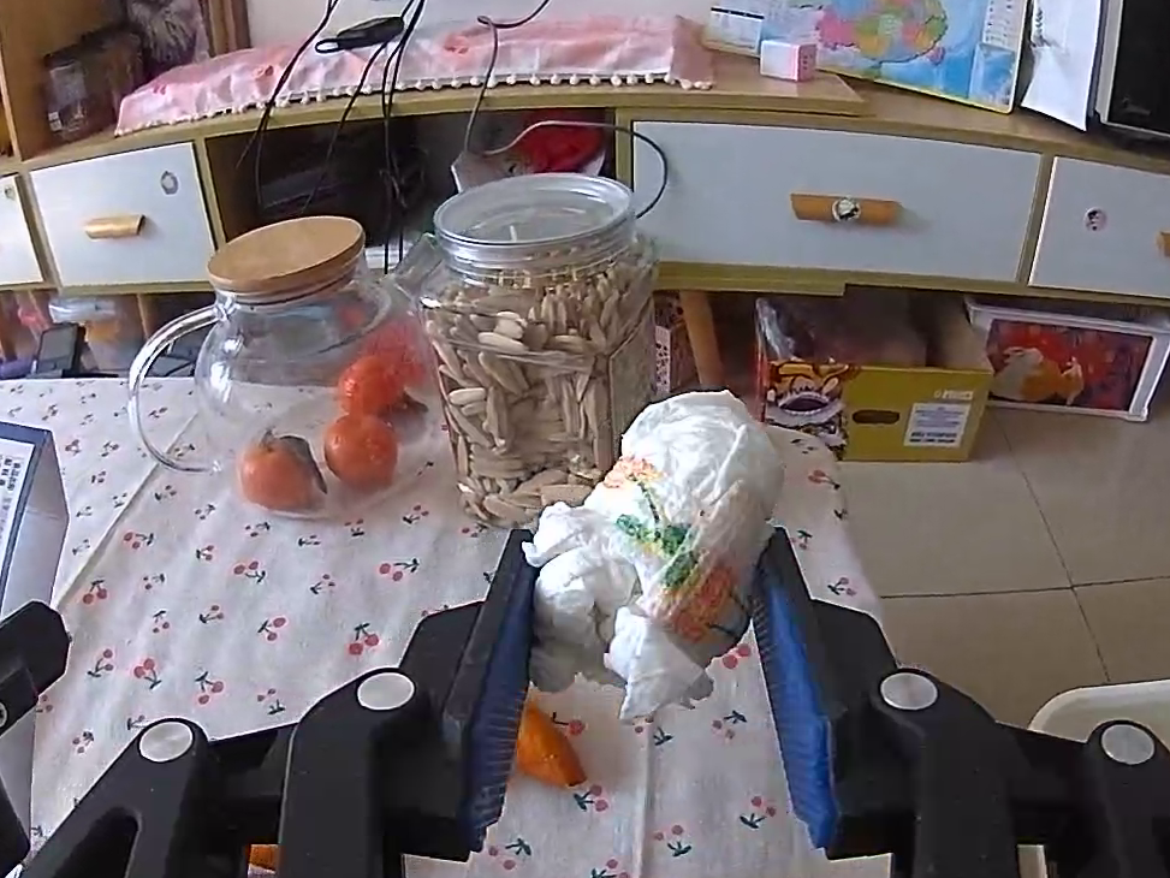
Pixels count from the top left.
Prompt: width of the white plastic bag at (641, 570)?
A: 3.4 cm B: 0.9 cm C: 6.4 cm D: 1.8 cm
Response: A

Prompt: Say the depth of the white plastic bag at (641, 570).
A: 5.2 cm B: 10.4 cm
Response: B

